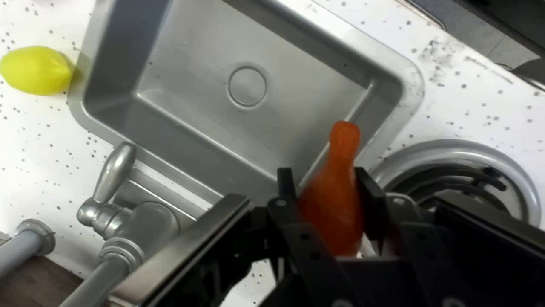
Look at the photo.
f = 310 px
> camera to the point at (171, 290) distance pls
(in inches)
3.2
> Which is closer to the camera if you compare the point at (292, 159) and the point at (526, 80)?
point at (526, 80)
> Estimate the distance from the camera to the point at (500, 97). (in inches)
8.7
> Find the depth of the point at (285, 283). (in inches)
3.4
> Is the point at (14, 26) at less than 20 inches from the camera?
Yes.
> Tell me how far it is between the point at (164, 121) and the point at (292, 159). (in inches)
5.4
